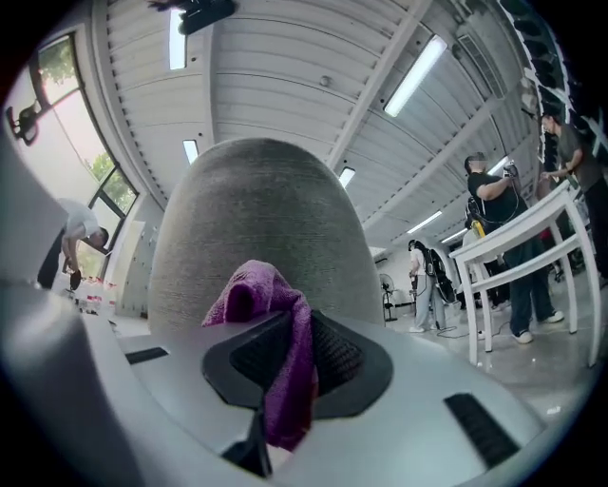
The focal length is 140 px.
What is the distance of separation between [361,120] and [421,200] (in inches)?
114.90

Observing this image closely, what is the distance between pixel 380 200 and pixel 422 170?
1231 millimetres

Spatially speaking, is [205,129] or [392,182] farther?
[392,182]

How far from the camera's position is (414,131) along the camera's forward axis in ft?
5.631

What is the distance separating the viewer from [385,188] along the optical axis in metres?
3.009

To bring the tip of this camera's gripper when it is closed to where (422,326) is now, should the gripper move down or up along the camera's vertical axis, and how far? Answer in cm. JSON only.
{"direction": "down", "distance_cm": 134.6}

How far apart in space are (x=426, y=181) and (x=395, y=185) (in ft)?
2.639

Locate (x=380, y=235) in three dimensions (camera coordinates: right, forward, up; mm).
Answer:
(2842, 4969, 234)

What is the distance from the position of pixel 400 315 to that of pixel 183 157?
24.629 ft

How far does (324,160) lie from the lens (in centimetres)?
242.2

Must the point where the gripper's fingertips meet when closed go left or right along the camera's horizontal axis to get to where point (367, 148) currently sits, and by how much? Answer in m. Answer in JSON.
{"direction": "right", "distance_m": 1.120}

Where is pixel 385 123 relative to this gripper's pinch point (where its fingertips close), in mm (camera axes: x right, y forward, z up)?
(1284, 1592, 1916)

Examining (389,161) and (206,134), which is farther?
(389,161)

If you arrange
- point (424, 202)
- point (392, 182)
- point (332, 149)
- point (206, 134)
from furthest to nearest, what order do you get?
point (424, 202) → point (392, 182) → point (332, 149) → point (206, 134)

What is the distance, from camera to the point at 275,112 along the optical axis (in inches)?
64.59

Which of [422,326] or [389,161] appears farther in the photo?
[389,161]

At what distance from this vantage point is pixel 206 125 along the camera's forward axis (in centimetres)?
150.3

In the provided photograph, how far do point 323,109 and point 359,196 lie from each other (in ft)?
7.026

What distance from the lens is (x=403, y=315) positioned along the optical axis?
422.2cm

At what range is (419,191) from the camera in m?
2.973

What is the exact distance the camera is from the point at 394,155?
2213mm

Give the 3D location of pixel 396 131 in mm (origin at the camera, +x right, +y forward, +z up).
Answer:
(1534, 1789, 1820)

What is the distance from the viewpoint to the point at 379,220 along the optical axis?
408.3 cm

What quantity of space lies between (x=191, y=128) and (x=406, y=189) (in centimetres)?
444.3

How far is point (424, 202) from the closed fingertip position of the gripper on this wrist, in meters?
4.833

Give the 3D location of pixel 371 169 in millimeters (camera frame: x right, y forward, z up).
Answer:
(1370, 2566, 1449)

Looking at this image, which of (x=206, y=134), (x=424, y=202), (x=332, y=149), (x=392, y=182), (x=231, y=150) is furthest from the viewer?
(x=424, y=202)
